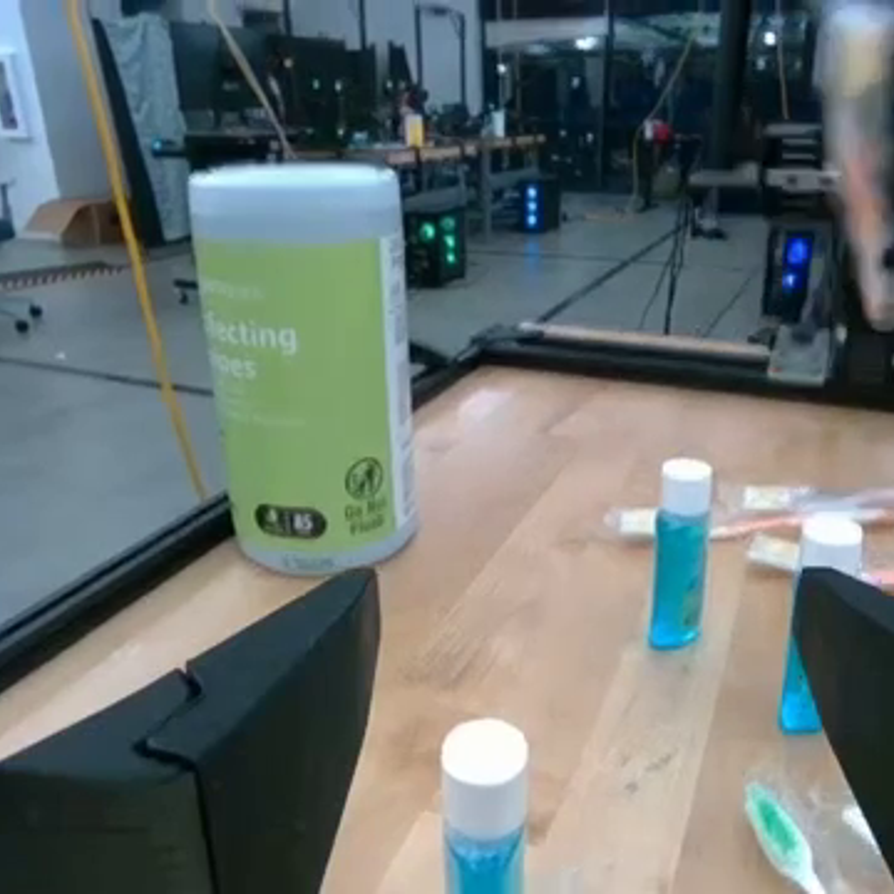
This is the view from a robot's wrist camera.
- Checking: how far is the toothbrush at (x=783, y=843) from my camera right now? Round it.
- 28 cm
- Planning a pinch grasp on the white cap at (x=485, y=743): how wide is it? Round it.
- 2 cm
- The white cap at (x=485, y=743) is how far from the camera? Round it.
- 21 cm
